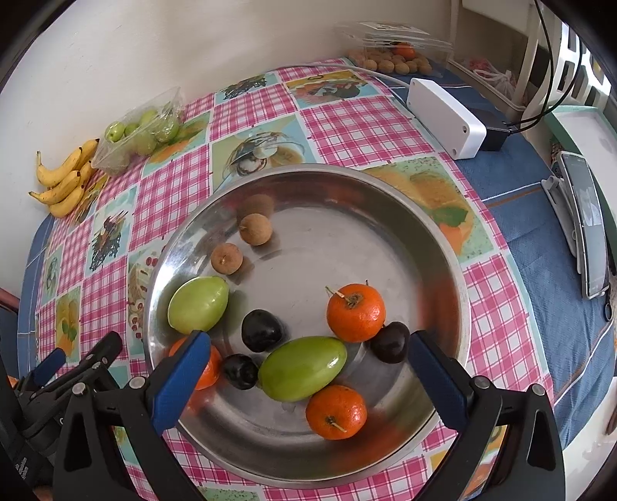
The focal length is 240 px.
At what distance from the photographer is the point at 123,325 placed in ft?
0.630

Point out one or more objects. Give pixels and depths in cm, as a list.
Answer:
- metal plate [444,247]: 13.6 cm
- green fruit [303,367]: 12.6 cm
- orange [336,412]: 11.6 cm
- white box [447,118]: 17.9 cm

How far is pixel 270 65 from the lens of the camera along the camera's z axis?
0.326 m

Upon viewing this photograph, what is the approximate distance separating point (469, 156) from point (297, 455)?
31.3cm

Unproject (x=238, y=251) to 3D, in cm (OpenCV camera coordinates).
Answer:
(-5.4, -1.1, 18.0)

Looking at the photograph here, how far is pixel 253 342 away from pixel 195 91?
464 mm

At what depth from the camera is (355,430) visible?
11.3 centimetres

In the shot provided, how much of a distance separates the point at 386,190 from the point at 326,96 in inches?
8.25

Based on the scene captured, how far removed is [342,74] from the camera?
0.294 m

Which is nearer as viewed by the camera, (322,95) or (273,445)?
(273,445)

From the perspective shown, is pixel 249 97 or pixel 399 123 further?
pixel 249 97

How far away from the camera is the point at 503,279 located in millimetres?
148

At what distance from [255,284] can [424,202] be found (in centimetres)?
16.1

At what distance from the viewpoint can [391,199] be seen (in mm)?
158

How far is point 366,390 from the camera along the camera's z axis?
14.2 cm

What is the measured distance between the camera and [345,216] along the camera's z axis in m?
0.187

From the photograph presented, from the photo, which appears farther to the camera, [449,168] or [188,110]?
[188,110]

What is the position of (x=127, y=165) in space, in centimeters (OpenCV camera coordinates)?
(-30.6, -17.0, 29.0)
